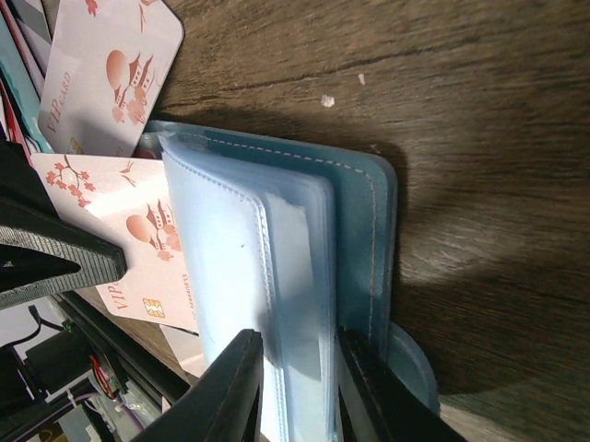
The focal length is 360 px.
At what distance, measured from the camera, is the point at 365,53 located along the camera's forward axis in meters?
0.064

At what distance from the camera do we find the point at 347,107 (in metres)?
0.071

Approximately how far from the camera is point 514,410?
0.242 feet

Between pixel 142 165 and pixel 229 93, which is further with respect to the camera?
pixel 142 165

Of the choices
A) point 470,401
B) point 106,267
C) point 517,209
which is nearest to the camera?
point 517,209

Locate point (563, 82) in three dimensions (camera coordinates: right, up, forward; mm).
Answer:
(36, 18, 47)

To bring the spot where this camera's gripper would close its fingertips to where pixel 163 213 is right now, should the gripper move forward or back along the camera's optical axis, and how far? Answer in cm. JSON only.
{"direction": "forward", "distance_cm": 3.0}

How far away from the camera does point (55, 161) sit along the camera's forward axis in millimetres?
125

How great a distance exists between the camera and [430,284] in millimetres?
75

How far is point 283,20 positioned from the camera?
0.073m

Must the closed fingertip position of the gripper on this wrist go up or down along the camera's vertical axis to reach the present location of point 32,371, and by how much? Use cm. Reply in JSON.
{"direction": "down", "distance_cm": 14.0}

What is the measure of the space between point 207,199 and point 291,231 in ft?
0.085

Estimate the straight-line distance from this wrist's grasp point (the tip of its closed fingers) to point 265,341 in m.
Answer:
0.010

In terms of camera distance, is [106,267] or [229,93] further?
[106,267]

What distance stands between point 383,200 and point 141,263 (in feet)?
0.370

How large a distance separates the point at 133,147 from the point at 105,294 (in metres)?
0.081

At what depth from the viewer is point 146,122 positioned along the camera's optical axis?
0.115m

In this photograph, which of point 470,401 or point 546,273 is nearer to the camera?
point 546,273

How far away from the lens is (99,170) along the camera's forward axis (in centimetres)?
12.4

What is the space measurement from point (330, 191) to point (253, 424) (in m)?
0.059

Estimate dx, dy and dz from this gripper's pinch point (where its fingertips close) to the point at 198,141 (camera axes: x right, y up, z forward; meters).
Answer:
(-0.030, 0.058, 0.011)

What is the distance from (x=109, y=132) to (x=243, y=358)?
9.6 centimetres

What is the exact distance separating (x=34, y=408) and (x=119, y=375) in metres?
0.109

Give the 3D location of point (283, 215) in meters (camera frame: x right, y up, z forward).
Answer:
(-0.002, 0.001, 0.078)

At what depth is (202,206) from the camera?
0.095 meters

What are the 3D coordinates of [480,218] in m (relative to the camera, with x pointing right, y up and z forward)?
(0.033, 0.000, 0.062)

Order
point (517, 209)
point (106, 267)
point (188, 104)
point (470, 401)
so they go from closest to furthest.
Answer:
point (517, 209) < point (470, 401) < point (188, 104) < point (106, 267)
